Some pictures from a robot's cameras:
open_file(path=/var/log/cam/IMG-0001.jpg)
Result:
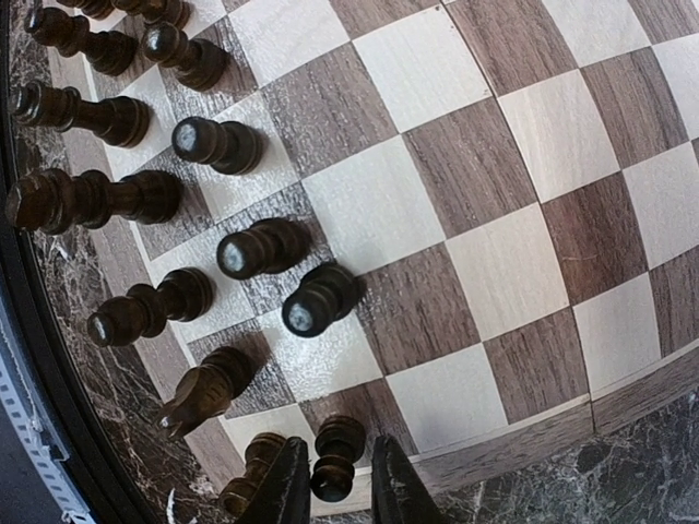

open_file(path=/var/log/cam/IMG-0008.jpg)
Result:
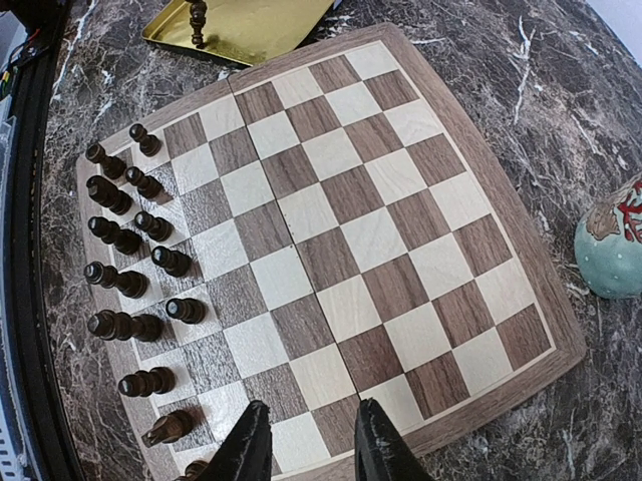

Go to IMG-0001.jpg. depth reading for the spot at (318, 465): 9.0 cm
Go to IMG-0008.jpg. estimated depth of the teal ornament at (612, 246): 16.3 cm
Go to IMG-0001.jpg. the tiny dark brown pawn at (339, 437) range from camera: 10.2 cm
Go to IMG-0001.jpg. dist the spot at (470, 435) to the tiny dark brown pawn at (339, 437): 4.1 cm
